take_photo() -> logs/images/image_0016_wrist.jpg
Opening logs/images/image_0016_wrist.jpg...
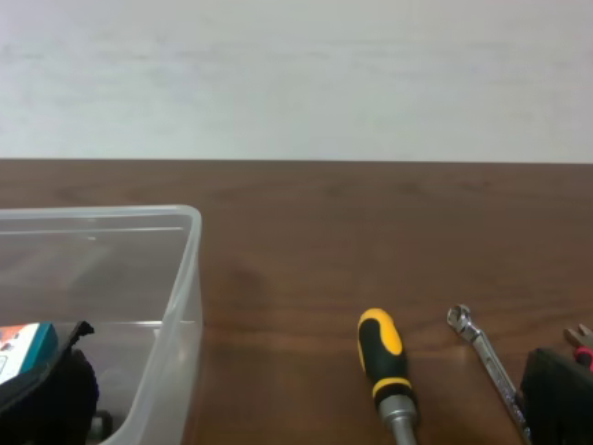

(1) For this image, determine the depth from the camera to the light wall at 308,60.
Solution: 551 mm
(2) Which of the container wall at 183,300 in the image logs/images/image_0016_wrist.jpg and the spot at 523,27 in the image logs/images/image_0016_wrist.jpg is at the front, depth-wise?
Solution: The container wall at 183,300 in the image logs/images/image_0016_wrist.jpg
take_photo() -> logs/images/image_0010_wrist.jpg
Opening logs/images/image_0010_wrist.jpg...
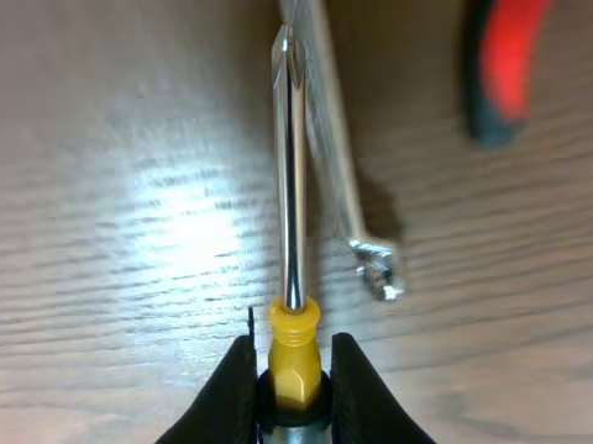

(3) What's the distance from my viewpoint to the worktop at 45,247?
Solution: 122 mm
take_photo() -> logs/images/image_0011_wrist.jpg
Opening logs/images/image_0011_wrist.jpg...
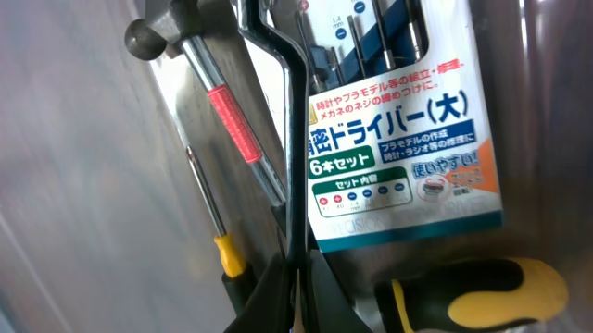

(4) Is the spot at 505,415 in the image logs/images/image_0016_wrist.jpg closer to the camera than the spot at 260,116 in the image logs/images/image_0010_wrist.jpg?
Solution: No
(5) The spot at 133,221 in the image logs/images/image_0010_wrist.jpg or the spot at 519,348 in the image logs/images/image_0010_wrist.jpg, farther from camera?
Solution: The spot at 519,348 in the image logs/images/image_0010_wrist.jpg
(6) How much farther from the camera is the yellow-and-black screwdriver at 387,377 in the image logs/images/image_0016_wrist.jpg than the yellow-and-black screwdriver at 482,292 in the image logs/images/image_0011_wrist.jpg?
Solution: 144 mm
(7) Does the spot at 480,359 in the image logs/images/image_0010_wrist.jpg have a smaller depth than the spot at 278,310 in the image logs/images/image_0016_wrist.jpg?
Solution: Yes
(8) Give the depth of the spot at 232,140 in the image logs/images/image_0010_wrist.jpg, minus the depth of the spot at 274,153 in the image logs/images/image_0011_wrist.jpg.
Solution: -45 mm
